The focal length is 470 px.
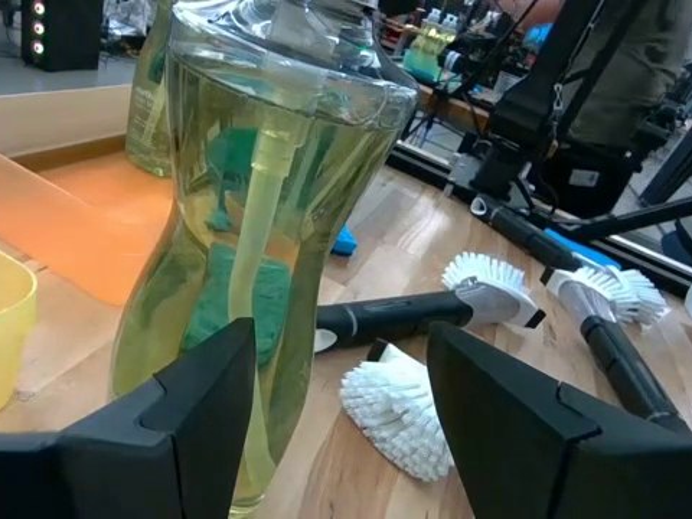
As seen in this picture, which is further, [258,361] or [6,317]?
[6,317]

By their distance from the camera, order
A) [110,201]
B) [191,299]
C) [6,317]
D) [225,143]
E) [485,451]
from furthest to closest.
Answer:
[110,201] → [6,317] → [191,299] → [225,143] → [485,451]

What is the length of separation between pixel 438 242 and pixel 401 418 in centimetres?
33.2

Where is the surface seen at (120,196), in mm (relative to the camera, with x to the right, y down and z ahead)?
(-204, -57, 405)

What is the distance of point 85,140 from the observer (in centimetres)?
43.5

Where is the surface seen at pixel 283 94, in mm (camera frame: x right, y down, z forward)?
(-13, -34, 97)

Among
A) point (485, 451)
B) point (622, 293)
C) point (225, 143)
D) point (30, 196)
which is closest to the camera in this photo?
point (485, 451)

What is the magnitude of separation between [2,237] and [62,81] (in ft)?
11.108

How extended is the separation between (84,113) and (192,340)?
1.279 feet

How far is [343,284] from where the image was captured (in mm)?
416

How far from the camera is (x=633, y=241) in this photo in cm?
79.8

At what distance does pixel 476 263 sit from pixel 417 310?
0.157 meters

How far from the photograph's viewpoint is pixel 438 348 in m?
0.100

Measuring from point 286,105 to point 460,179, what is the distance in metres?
0.684

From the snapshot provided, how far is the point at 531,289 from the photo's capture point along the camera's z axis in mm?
550

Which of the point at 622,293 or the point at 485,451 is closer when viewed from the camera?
the point at 485,451

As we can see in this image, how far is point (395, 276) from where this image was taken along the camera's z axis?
1.523 ft

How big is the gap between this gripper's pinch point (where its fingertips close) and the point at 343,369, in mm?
213

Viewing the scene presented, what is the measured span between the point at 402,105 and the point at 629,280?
563 mm

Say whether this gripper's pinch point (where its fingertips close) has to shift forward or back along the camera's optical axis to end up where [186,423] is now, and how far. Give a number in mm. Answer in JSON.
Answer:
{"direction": "back", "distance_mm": 50}

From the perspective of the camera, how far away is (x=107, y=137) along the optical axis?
0.455m

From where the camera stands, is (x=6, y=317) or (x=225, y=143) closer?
(x=225, y=143)

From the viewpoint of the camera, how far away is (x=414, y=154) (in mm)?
823

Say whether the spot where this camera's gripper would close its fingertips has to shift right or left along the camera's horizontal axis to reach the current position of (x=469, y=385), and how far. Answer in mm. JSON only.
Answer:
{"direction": "right", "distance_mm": 21}

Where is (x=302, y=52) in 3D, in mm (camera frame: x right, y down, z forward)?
(-10, -45, 102)

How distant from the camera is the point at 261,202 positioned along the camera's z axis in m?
0.108

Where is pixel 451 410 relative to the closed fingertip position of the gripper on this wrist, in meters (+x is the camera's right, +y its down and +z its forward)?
(0.019, 0.010, -0.017)
